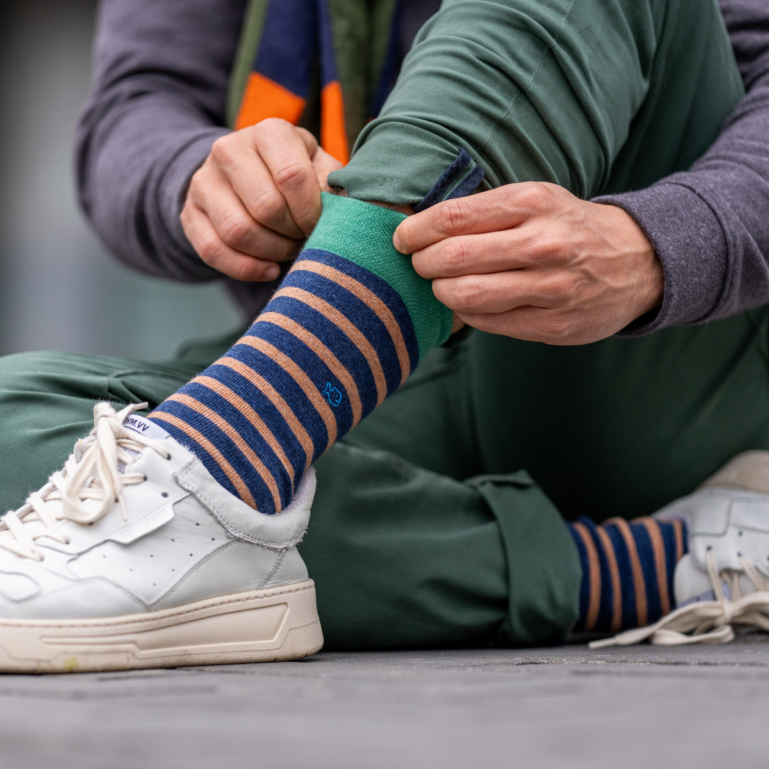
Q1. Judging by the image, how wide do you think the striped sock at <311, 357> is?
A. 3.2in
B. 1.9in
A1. A.

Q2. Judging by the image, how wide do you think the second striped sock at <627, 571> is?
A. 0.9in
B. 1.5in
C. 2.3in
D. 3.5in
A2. D.

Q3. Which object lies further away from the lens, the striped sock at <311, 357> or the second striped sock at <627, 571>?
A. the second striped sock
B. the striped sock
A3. A.

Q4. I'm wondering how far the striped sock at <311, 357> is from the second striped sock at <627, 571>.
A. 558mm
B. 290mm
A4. B.

